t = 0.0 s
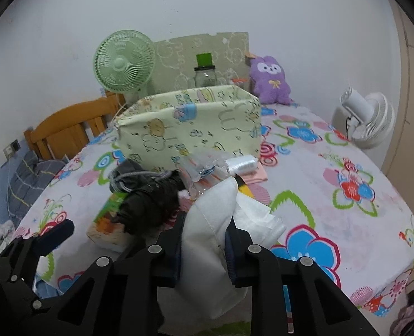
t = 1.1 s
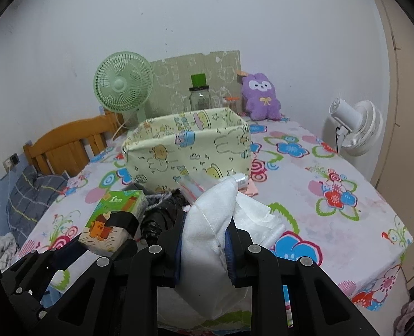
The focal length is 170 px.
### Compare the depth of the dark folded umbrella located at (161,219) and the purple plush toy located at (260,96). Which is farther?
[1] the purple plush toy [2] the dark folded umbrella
[1] the purple plush toy

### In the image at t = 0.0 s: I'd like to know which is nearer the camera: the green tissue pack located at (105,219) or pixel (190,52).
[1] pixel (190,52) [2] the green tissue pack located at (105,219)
[2] the green tissue pack located at (105,219)

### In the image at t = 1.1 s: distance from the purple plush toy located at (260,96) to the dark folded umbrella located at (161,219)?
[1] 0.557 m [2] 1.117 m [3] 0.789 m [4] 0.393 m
[1] 0.557 m

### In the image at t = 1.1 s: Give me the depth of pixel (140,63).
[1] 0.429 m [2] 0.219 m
[1] 0.429 m

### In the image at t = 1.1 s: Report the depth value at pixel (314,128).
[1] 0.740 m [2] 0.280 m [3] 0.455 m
[1] 0.740 m

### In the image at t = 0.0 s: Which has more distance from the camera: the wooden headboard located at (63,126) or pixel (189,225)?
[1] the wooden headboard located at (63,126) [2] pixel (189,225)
[1] the wooden headboard located at (63,126)

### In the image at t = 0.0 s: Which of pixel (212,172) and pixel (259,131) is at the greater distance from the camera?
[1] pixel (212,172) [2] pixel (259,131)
[2] pixel (259,131)

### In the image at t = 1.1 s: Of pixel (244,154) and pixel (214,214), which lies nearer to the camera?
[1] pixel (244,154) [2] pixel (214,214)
[2] pixel (214,214)

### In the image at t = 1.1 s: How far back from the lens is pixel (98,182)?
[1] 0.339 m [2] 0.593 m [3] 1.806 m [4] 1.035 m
[1] 0.339 m

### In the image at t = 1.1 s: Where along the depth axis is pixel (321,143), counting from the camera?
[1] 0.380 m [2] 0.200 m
[1] 0.380 m

